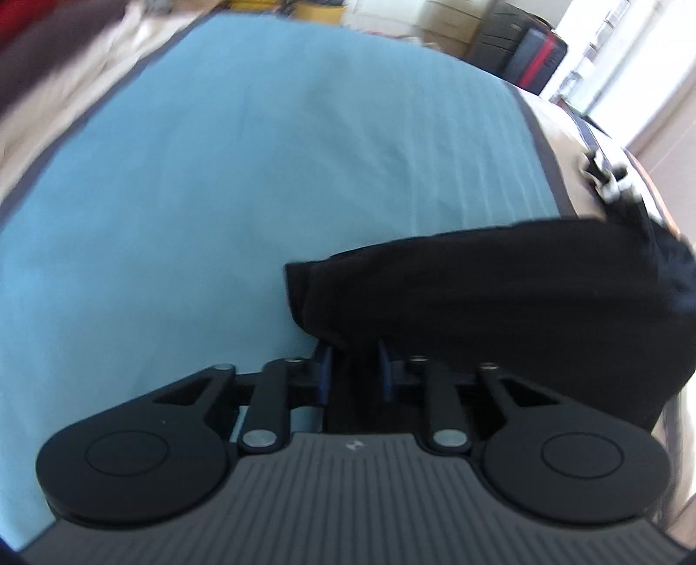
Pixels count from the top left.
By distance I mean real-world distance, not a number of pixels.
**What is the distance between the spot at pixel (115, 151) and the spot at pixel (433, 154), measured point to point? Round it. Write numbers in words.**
eleven inches

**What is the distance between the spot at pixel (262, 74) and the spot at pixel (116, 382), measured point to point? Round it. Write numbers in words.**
twelve inches

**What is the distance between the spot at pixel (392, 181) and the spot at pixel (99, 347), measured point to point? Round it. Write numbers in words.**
nine inches

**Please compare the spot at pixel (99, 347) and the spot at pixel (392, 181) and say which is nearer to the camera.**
the spot at pixel (99, 347)

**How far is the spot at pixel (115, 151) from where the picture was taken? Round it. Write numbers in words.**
eight inches

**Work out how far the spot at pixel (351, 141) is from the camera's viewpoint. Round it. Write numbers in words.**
ten inches

